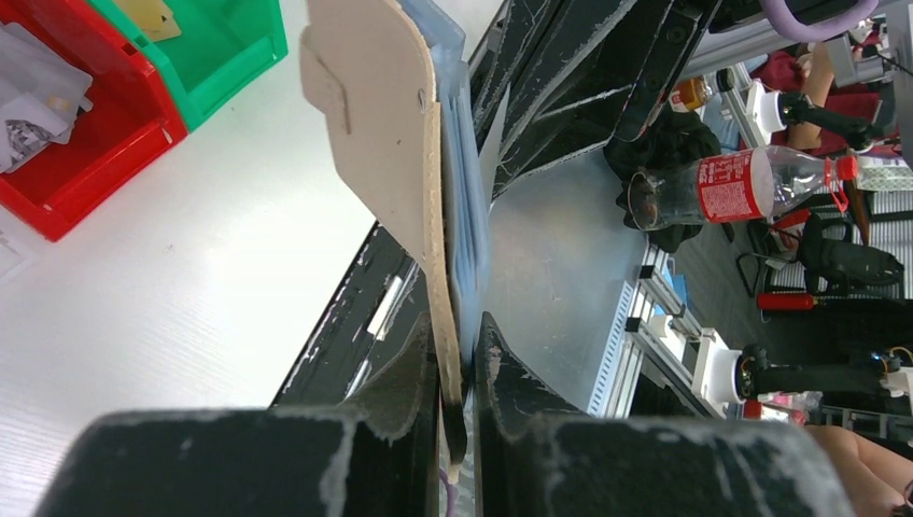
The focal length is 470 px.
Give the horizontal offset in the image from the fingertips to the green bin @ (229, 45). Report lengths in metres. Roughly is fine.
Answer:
Left 0.20 m.
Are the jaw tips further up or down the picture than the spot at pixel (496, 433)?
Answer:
Up.
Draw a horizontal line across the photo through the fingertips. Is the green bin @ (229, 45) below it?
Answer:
No.
